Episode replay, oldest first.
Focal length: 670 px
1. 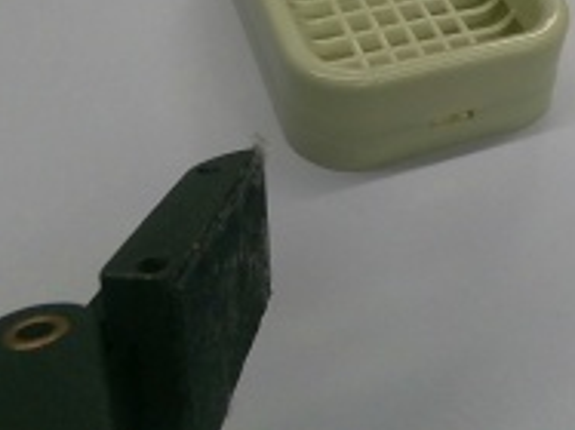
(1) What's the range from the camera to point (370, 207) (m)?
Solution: 0.185 metres
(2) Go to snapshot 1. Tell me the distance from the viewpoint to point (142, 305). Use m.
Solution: 0.073 metres
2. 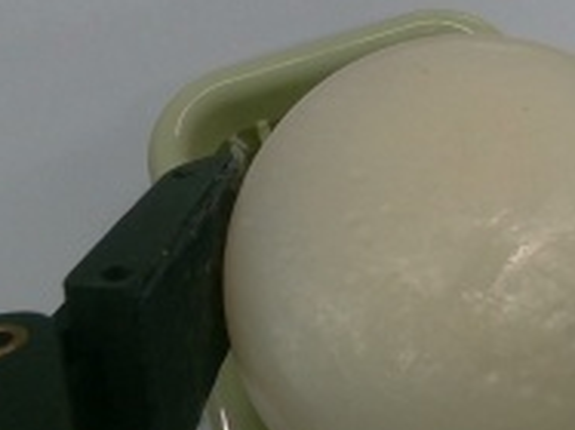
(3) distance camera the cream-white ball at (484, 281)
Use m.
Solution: 0.069 metres
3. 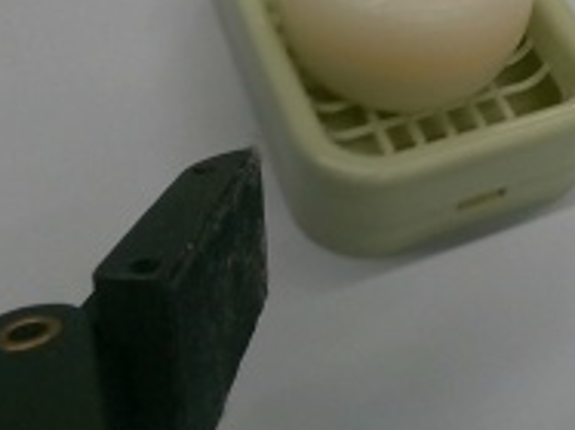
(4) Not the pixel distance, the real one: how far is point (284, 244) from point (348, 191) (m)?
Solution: 0.031 metres
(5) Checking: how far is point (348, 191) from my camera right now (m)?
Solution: 0.152 metres
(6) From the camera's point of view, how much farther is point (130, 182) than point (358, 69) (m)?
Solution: 0.032 metres
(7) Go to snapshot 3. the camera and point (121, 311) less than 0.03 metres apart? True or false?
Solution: false
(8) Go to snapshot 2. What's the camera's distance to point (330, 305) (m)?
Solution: 0.074 metres
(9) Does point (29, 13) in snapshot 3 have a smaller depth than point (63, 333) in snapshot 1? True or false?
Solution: false
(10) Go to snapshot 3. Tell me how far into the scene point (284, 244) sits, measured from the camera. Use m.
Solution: 0.176 metres
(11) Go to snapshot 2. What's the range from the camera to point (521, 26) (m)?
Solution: 0.183 metres
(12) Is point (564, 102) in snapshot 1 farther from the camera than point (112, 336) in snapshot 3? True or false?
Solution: true
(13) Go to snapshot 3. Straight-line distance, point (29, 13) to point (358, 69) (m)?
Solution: 0.123 metres
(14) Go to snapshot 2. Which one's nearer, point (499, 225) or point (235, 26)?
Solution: point (499, 225)
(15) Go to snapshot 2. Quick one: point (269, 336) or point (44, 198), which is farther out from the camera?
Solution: point (44, 198)
